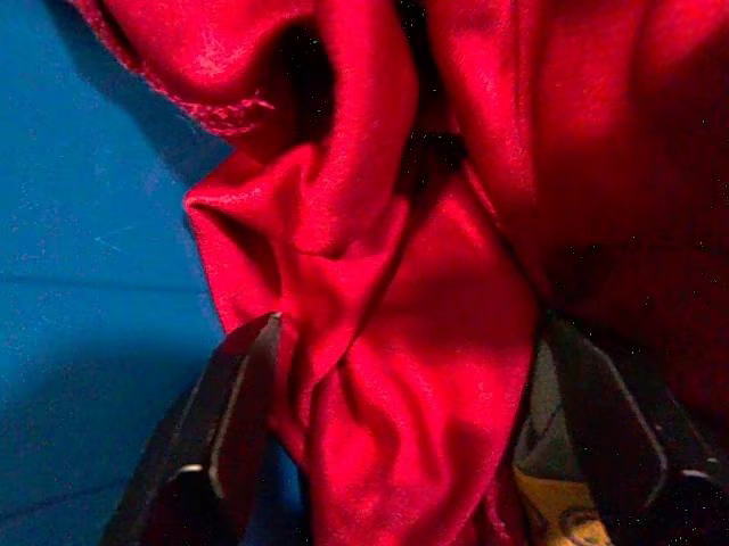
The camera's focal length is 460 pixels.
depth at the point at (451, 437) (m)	0.100
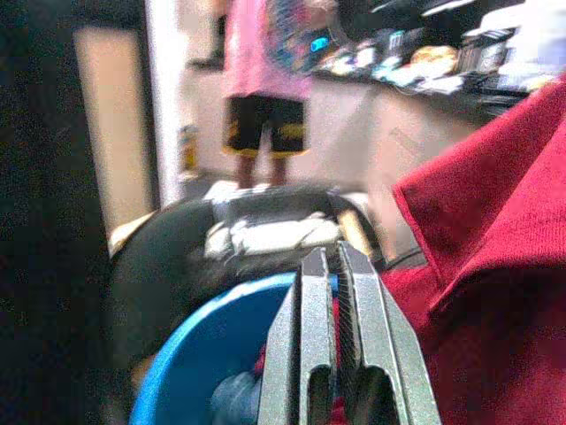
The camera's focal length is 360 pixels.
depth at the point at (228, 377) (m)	0.413
